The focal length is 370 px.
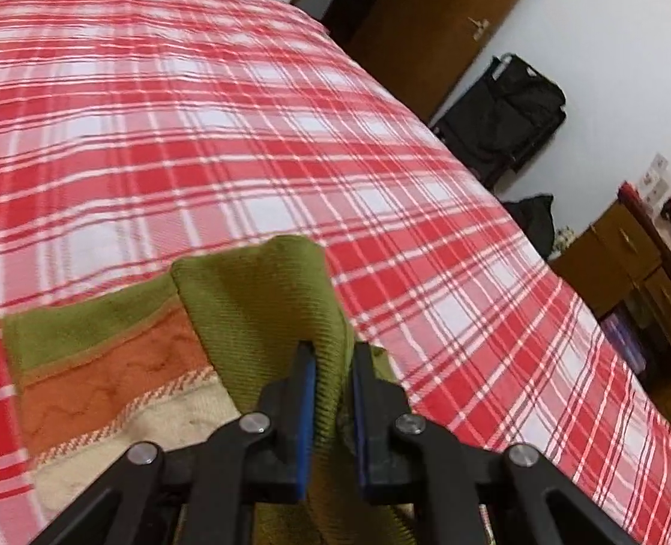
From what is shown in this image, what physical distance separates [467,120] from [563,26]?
2.844 feet

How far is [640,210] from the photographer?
1.015 metres

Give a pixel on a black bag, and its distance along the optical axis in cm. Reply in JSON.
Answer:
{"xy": [513, 120], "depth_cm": 168.1}

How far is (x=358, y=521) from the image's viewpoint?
3.55 inches

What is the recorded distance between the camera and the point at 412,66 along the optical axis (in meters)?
2.105

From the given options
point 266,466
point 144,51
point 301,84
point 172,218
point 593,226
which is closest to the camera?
point 266,466

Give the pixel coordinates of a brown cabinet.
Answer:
(657,306)

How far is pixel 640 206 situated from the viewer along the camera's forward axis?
102.7 cm

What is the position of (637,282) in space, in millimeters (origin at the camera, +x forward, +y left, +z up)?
(1043, -1144, -52)

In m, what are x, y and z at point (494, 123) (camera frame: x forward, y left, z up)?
(1.763, -0.875, 0.810)

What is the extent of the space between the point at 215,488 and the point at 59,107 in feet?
1.387

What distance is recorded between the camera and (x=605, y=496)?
0.900 feet

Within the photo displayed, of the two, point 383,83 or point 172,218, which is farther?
point 383,83

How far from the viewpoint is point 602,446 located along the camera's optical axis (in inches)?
12.93

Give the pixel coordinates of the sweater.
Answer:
(255, 306)

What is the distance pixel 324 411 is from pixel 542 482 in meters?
0.065

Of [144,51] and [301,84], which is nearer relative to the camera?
[144,51]

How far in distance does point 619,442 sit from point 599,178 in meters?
1.687

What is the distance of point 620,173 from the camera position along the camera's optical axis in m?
1.400

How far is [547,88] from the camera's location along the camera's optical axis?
1.537 metres
